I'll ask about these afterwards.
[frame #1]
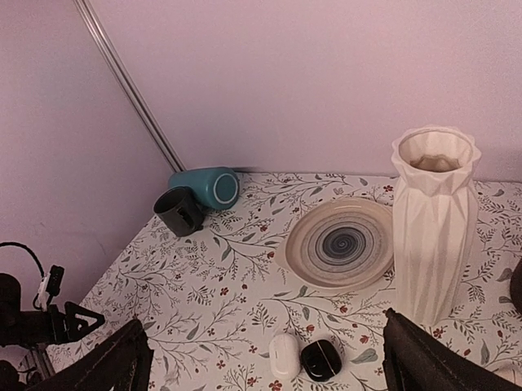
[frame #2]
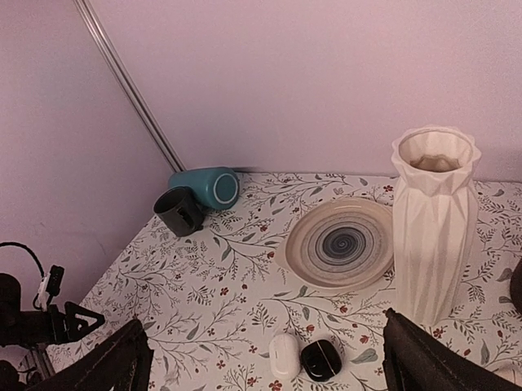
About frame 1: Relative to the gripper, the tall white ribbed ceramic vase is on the right.
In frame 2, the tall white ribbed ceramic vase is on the right.
